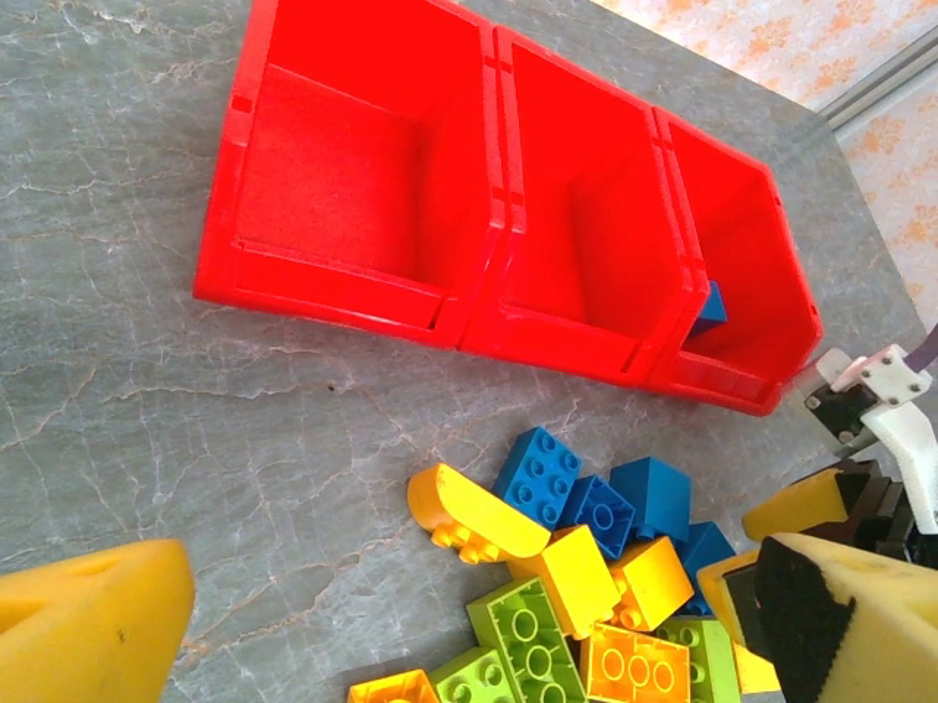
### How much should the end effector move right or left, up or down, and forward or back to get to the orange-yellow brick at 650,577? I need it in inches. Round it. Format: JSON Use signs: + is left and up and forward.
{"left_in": -4, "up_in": -6, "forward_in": 5}

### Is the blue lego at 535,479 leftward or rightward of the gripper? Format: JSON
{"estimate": "right"}

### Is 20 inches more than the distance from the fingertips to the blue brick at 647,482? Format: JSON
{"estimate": true}

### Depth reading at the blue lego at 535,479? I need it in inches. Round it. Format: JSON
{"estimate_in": 11}

